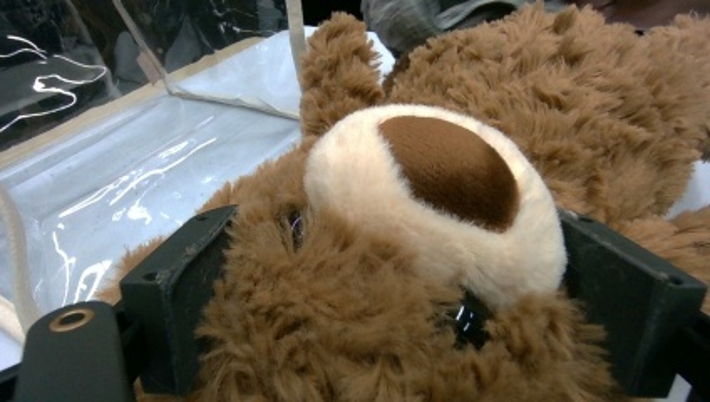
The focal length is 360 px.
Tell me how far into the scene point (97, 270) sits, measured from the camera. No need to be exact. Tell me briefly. Roughly 215 mm.
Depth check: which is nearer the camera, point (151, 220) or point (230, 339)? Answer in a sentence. Point (230, 339) is closest.
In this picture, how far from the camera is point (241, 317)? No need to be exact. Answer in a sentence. The depth is 72 mm.
